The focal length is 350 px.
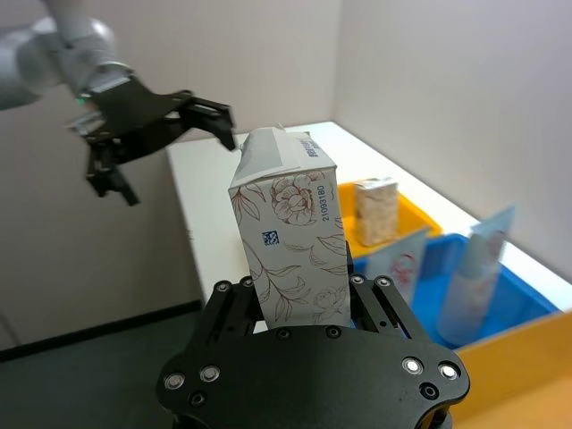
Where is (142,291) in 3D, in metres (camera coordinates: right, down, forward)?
(-0.490, 0.267, 1.180)

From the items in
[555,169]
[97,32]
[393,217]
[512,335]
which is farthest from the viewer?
[393,217]

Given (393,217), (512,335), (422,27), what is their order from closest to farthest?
(512,335)
(393,217)
(422,27)

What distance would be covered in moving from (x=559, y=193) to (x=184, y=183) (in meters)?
0.671

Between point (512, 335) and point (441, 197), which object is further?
point (441, 197)

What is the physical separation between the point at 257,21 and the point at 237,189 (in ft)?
2.928

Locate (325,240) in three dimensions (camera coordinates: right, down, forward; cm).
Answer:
(1.4, 1.1, 13.4)

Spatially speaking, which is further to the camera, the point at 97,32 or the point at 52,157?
the point at 52,157

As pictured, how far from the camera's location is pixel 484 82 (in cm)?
51.8

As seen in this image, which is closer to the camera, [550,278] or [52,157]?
[550,278]

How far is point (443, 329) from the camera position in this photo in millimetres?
382

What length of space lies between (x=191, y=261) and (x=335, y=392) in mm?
1123

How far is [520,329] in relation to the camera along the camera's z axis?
0.899ft

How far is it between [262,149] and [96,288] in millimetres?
1179

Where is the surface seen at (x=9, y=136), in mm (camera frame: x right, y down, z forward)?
(-654, -180, 816)

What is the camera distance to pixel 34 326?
44.34 inches

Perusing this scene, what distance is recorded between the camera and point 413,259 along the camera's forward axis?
12.28 inches

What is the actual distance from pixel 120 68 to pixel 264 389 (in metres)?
0.354

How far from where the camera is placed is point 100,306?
3.809 feet

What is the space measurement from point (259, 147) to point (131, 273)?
1.123 metres

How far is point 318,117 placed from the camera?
3.495 feet

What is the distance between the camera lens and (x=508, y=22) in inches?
18.14

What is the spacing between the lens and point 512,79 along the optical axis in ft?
1.555
